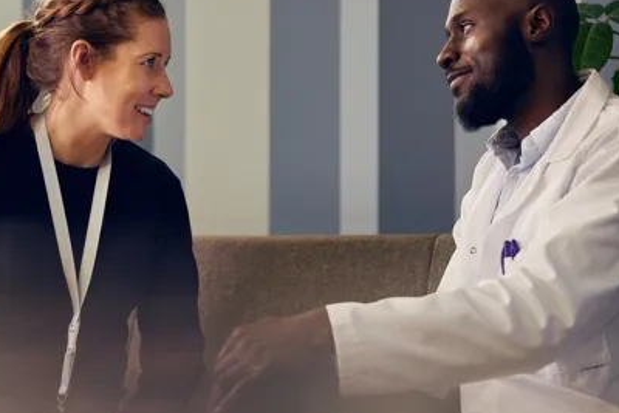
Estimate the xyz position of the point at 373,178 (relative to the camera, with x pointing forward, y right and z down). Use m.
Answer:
(3.18, 0.16, -0.07)

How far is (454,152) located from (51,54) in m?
1.33

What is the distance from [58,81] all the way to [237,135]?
131 cm

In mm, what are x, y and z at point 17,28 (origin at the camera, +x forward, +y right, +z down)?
(2063, -481, -294)

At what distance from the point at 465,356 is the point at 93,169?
0.81 metres

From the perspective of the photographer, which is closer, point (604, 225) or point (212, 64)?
point (604, 225)

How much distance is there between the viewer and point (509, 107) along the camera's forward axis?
6.58 ft

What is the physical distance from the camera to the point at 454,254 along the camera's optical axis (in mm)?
2129

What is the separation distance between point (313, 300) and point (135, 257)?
44cm

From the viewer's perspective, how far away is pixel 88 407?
6.34 ft

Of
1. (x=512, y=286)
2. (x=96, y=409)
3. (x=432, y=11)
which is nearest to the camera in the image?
(x=512, y=286)

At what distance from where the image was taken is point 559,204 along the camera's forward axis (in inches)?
65.7

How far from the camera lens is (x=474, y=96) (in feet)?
6.62

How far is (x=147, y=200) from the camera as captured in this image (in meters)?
2.10

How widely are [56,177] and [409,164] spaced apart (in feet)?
4.40

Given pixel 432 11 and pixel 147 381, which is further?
pixel 432 11

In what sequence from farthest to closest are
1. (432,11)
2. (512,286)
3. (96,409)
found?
1. (432,11)
2. (96,409)
3. (512,286)

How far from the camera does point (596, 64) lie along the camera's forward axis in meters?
2.31

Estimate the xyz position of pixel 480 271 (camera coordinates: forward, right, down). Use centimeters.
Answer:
(190, 26, 10)

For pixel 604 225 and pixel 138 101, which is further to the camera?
pixel 138 101

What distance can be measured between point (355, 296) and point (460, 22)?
0.60 metres

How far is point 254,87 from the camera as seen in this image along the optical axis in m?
3.33

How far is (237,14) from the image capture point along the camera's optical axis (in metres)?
3.36
